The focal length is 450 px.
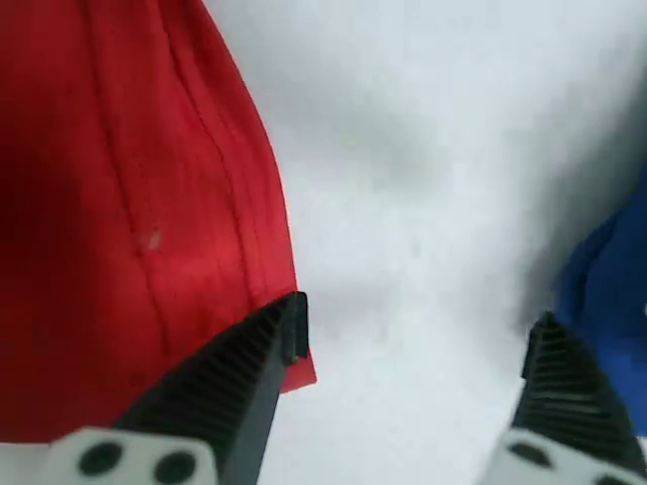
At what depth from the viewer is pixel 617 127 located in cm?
14.0

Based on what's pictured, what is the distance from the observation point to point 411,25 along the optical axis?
0.13 metres

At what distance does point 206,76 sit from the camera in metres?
0.13

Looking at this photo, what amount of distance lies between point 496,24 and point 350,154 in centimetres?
5.5

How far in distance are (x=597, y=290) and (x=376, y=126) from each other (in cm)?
8.5

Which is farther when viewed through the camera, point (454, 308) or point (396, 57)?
point (454, 308)

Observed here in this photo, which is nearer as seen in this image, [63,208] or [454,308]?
[63,208]

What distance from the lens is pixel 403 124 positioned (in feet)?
0.47

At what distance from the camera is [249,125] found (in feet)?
0.46

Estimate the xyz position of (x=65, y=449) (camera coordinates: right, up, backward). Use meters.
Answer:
(-0.042, -0.032, -0.071)

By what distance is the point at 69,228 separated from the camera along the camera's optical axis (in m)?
0.15

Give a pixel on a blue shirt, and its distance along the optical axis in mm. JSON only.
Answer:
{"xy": [607, 293], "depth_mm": 138}

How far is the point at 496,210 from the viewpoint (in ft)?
0.50

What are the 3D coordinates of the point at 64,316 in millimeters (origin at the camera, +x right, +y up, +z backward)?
(-92, -25, -156)

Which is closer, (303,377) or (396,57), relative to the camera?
(396,57)

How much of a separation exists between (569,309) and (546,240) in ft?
0.08

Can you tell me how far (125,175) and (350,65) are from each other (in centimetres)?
7.6

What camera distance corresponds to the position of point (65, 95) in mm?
133
